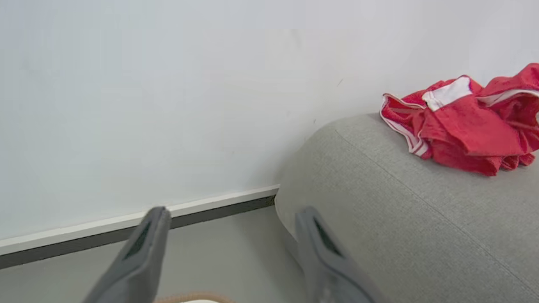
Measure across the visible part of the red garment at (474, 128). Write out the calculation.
Physical span ≈ 15.0 cm
Edge pixels: (465, 76), (482, 173)
Apparent span = sqrt((482 - 465)^2 + (173 - 76)^2) = 98 px
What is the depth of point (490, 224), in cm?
39.2
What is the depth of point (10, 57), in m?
0.384
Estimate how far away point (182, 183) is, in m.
0.665
